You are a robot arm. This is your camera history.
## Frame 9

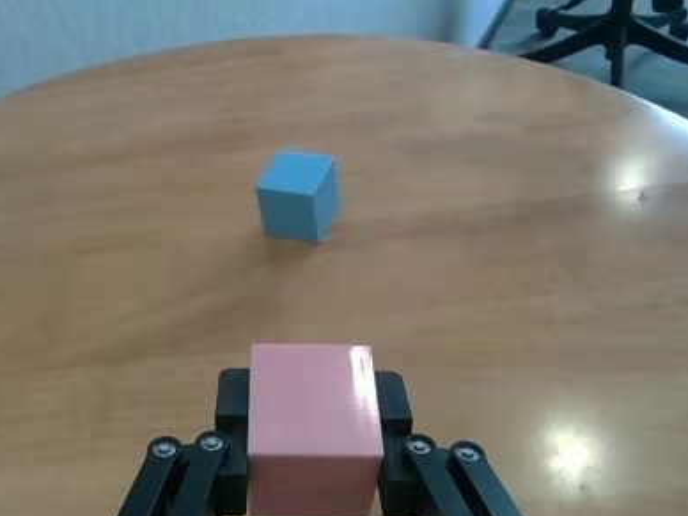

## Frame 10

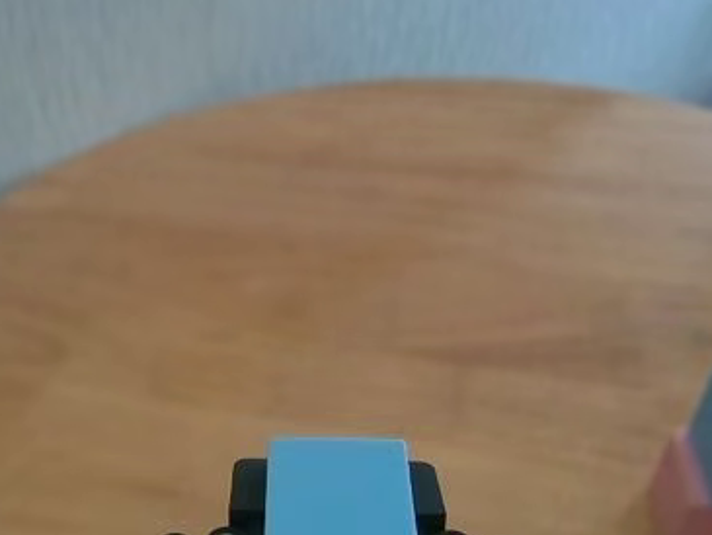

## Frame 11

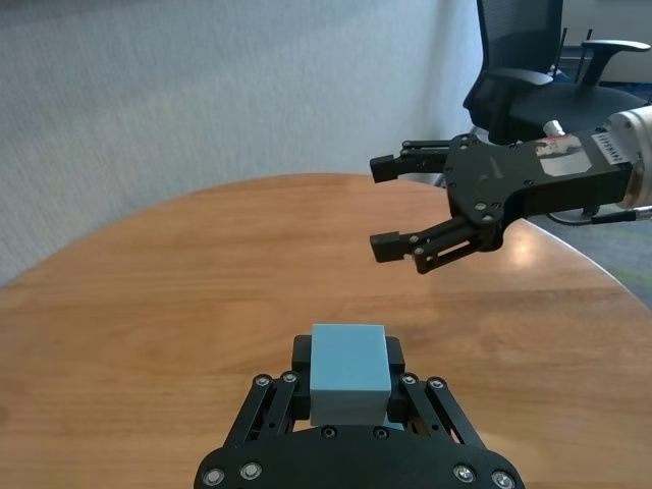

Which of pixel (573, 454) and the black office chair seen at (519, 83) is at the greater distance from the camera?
the black office chair seen at (519, 83)
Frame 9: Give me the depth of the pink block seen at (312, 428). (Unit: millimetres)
150 mm
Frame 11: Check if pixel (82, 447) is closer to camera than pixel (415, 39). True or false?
true
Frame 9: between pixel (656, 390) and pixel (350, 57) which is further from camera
pixel (350, 57)
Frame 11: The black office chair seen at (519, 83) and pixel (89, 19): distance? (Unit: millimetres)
1285 mm
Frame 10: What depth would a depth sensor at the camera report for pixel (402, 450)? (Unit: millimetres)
164 mm
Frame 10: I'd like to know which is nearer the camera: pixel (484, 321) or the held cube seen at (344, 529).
the held cube seen at (344, 529)
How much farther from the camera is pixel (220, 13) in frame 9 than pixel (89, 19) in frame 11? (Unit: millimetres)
389 mm
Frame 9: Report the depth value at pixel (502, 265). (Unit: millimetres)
316 mm
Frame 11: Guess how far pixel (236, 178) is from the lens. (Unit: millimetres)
666 mm
